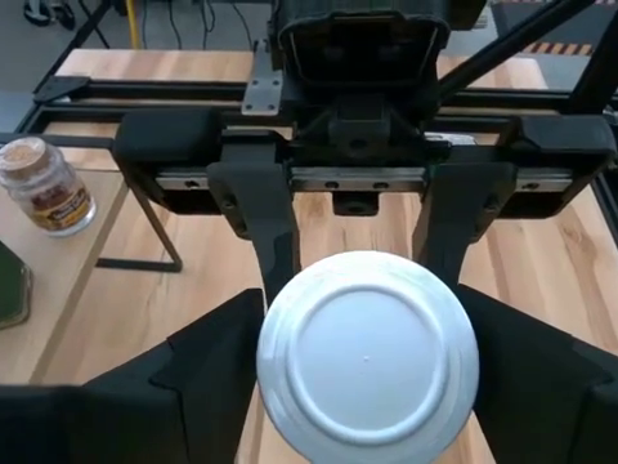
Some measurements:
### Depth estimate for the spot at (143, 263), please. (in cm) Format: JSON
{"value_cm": 45.0}

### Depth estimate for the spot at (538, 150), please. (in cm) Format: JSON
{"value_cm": 14.4}

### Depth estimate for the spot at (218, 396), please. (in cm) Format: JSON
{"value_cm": 7.4}

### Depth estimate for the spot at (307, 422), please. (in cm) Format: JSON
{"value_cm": 8.1}

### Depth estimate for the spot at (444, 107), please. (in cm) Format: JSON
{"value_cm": 57.7}

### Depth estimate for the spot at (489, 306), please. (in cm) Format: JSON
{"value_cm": 8.8}

